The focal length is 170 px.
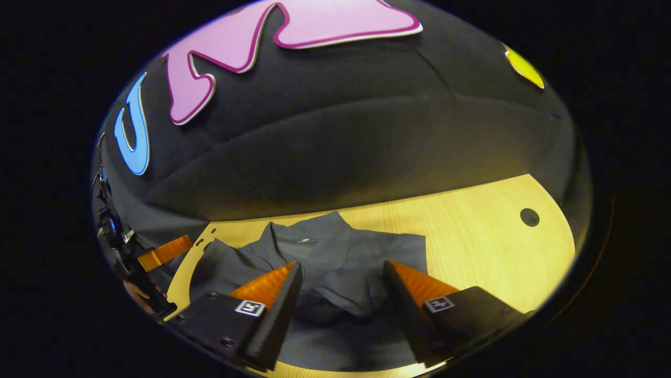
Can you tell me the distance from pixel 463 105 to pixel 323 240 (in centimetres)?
34.2

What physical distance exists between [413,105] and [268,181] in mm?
266

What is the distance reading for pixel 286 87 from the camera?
0.147 m

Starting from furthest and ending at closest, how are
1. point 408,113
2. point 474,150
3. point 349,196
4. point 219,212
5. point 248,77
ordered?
point 219,212, point 349,196, point 474,150, point 408,113, point 248,77

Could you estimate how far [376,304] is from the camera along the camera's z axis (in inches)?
6.88

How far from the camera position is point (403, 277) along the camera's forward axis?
10.6 centimetres

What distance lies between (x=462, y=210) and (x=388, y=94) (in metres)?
0.269

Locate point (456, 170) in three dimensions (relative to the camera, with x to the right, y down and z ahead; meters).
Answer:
(0.220, -0.047, 0.249)

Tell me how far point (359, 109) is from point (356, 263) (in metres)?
0.246

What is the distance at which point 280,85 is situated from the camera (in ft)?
0.469

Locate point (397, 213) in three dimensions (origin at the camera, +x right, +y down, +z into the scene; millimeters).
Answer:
(120, 45, 317)

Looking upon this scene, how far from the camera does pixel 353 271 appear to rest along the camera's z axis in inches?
9.19

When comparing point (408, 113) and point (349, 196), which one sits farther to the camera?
point (349, 196)

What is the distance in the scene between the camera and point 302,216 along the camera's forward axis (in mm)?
393

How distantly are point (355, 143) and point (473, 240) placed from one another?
261 mm

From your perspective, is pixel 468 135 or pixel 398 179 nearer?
pixel 468 135

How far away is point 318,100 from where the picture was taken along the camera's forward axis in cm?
16.3

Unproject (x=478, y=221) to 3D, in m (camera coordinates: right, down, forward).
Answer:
(0.259, 0.059, 0.221)

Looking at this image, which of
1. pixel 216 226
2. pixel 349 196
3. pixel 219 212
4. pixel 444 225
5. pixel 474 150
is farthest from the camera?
pixel 216 226

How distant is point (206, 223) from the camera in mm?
541

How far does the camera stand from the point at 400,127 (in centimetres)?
19.1

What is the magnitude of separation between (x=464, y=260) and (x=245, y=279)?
1.287 feet

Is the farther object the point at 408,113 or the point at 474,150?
the point at 474,150
